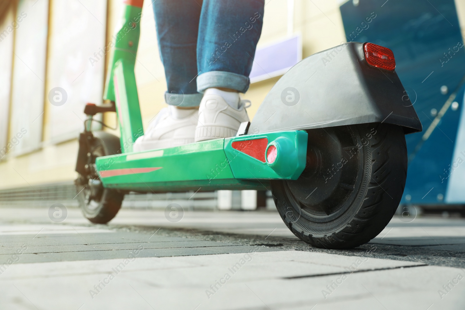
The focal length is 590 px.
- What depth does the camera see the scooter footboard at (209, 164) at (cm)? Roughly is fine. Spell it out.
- One hundred twenty-four centimetres.
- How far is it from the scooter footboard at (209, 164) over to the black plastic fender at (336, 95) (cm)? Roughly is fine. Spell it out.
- Thirty-two centimetres.
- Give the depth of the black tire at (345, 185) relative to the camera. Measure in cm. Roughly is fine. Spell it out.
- One hundred seven centimetres.
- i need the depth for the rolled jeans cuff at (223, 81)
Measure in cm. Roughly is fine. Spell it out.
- One hundred twenty-five centimetres.
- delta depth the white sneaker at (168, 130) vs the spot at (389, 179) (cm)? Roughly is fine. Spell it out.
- Thirty-seven centimetres.
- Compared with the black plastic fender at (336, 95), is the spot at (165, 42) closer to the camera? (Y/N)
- N.
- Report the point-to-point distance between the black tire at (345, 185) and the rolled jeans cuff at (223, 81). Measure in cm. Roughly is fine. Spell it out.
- Thirty-six centimetres.
